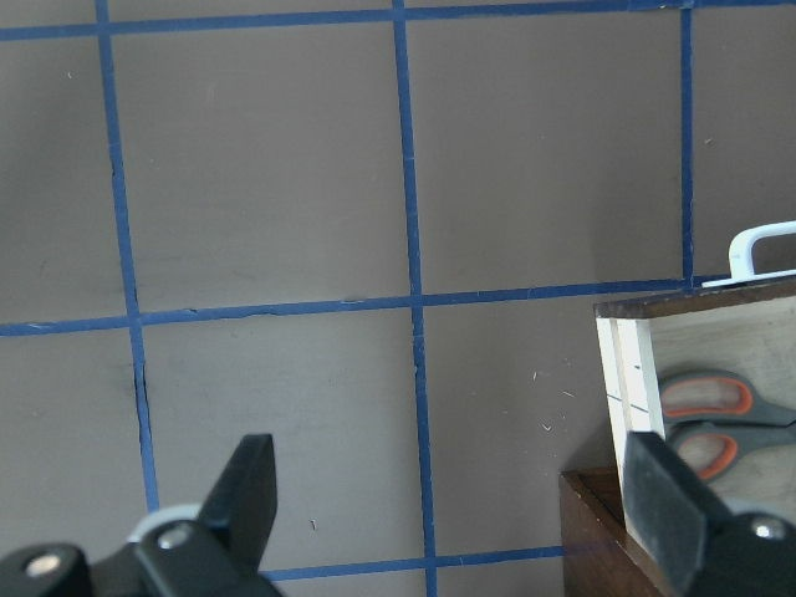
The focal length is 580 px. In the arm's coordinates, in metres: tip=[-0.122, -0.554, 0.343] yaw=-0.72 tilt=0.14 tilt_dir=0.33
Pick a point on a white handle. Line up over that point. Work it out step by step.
White handle: at (741, 264)
Going straight down, the gripper lands at: (403, 307)
Gap right in the image ≈ 0.205 m
Gap up in the image ≈ 0.039 m
Image right, in the arm's axes = (cos(yaw), sin(yaw)) = (cos(-0.72), sin(-0.72)) = (0.752, -0.659)
Image up, in the arm's axes = (-sin(yaw), cos(yaw)) = (0.659, 0.752)
Move = gap right × image right + gap up × image up = 0.205 × (0.752, -0.659) + 0.039 × (0.659, 0.752) = (0.180, -0.106) m
New position = tip + move = (-0.122, -0.554) + (0.180, -0.106) = (0.058, -0.660) m
Distance to move = √(0.180² + (-0.106)²) = 0.209 m
Lined up before moving (within 0.02 m)? 0.209 ≥ 0.02, so no
